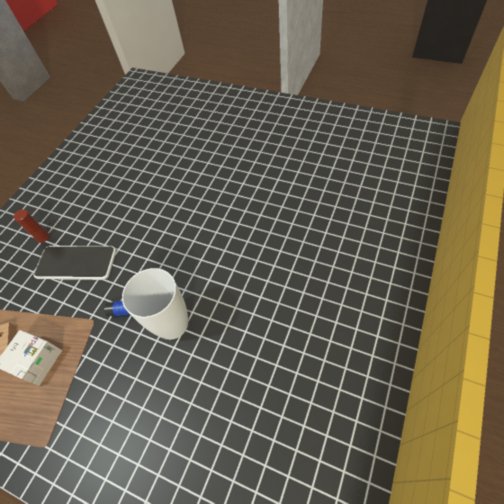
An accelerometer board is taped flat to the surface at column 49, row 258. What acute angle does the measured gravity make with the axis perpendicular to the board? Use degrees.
~0°.
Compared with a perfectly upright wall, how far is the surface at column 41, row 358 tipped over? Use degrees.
~1°.
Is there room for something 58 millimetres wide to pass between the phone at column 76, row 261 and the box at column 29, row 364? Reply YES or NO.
YES.
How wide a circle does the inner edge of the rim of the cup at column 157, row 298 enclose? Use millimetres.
~80 millimetres.
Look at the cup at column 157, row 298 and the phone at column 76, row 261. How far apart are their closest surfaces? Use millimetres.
~142 millimetres.
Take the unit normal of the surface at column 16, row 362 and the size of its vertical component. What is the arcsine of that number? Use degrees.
~90°.
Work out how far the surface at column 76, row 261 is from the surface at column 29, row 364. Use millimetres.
~225 millimetres.
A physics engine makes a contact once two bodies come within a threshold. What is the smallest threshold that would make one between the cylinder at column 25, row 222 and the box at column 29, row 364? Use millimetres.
~224 millimetres.
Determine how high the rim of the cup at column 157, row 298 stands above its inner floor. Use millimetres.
~128 millimetres.
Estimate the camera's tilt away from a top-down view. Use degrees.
~33°.
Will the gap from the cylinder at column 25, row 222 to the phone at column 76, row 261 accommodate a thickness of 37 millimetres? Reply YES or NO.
NO.
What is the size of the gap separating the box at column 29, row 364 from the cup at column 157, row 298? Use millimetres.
~160 millimetres.
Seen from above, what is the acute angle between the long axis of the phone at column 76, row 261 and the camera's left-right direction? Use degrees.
~4°.
